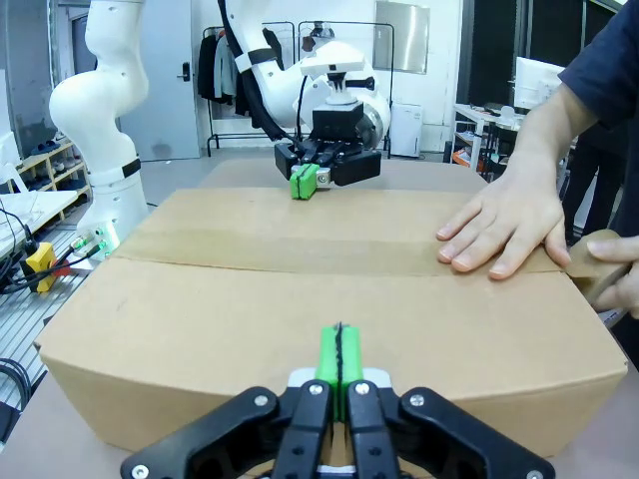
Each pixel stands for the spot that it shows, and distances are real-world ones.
### How distant is the spot at pixel <313, 220> from the spot at pixel <237, 117>?
It's about 3.891m.

### How distant is the spot at pixel <465, 226> from the spot at pixel <464, 430>?
It's about 0.207m.

### How distant is the spot at pixel <451, 388> from the spot at pixel <95, 87>?
It's about 0.672m.

